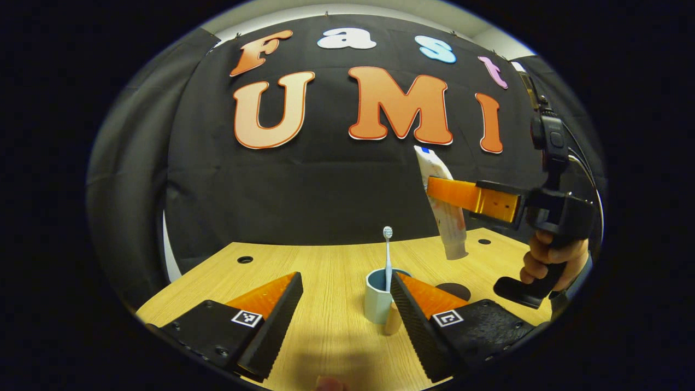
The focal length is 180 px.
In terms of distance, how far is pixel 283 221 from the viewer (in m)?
0.592

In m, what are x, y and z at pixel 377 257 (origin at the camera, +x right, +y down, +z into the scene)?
(0.099, 0.230, 0.529)

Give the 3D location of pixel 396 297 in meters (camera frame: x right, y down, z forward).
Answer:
(0.040, 0.094, 0.116)

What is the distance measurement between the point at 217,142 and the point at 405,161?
2.302 ft

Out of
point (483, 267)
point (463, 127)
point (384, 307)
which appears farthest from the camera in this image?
point (463, 127)

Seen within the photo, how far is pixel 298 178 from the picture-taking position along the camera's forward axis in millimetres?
560

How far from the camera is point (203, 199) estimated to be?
53.9 cm

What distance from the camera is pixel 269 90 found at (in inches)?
18.80

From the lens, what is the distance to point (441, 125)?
0.532 m

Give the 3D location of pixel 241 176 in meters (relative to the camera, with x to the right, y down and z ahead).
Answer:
(-0.380, -0.078, 0.541)

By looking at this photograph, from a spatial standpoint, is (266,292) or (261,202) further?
(261,202)

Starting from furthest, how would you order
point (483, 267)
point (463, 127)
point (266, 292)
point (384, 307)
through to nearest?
1. point (463, 127)
2. point (483, 267)
3. point (384, 307)
4. point (266, 292)

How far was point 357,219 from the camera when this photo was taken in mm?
610

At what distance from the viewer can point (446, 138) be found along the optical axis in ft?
1.789

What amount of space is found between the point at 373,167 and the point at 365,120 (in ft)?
0.593

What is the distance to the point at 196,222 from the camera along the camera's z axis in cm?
55.3

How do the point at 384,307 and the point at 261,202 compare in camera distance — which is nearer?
the point at 384,307

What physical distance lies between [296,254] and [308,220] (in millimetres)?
143

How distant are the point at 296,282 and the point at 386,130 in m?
0.548

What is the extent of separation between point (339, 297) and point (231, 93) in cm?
85.1

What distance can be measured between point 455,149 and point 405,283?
64.4cm

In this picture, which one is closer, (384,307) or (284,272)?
(384,307)

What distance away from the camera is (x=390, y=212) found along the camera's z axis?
61.3 centimetres
